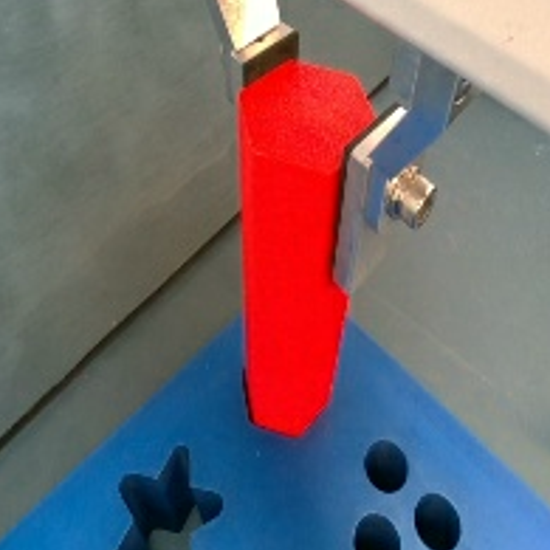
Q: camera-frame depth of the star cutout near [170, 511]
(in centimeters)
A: 20.2 cm
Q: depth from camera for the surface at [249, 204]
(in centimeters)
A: 13.3 cm
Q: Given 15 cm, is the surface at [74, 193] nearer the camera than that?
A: no
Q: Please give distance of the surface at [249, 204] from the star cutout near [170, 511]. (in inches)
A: 5.0 in
